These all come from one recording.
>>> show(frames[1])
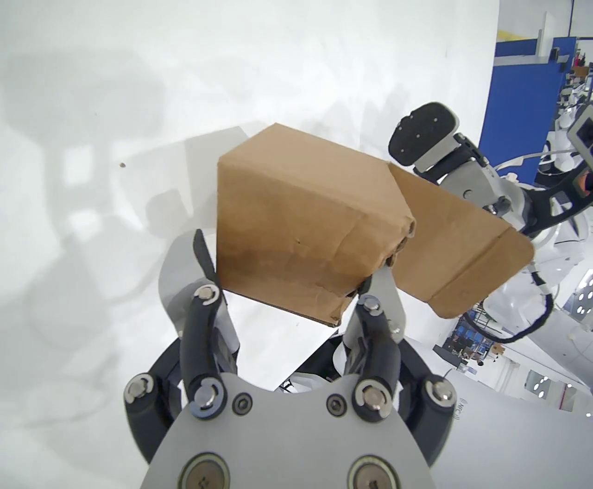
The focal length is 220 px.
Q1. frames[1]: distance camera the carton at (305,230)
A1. about 3.7 inches

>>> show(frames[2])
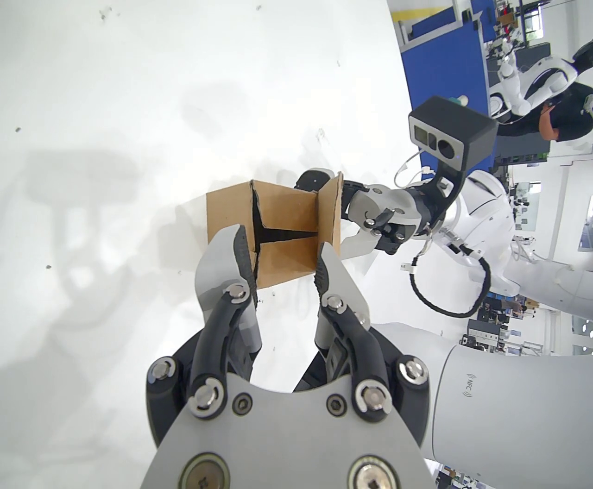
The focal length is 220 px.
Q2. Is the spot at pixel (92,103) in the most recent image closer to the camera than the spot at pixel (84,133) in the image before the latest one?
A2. no

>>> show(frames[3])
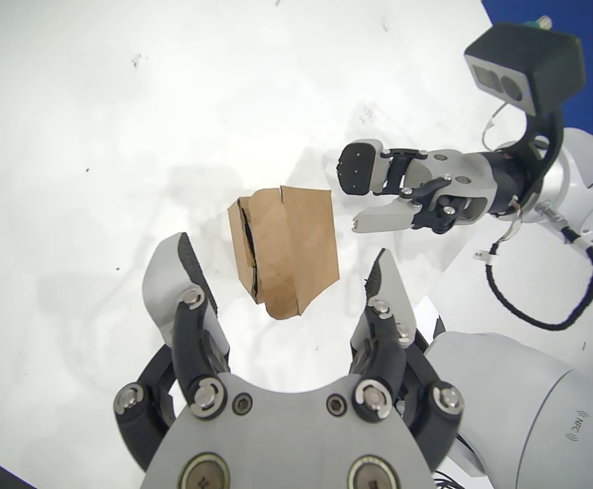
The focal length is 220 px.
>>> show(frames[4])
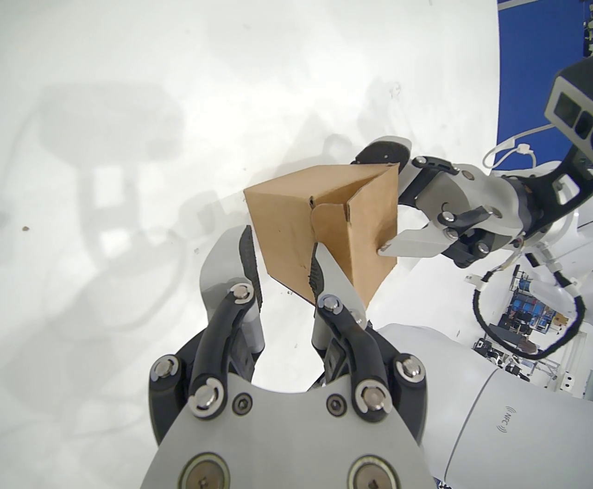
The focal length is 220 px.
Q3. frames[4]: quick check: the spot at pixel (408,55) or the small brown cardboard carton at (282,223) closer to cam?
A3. the small brown cardboard carton at (282,223)

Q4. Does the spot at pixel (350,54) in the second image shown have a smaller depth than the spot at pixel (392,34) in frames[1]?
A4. no

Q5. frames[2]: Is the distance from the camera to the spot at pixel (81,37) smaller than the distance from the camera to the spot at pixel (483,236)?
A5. yes

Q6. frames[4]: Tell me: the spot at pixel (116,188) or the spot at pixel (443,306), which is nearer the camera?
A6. the spot at pixel (116,188)

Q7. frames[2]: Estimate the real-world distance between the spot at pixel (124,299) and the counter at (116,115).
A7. about 5.8 inches

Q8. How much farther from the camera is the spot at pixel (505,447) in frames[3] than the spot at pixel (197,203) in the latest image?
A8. 3.8 inches

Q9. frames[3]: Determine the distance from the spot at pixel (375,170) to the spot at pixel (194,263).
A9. about 7.8 inches

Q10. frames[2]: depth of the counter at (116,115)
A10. about 6.5 inches

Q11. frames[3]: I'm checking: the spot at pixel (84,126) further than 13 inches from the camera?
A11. no

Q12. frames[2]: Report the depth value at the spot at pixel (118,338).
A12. about 7.0 inches

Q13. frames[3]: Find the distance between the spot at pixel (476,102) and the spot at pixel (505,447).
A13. about 21.3 inches

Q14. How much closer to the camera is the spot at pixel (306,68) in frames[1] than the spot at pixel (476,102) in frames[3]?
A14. 7.6 inches

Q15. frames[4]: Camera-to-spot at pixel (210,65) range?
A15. about 5.4 inches

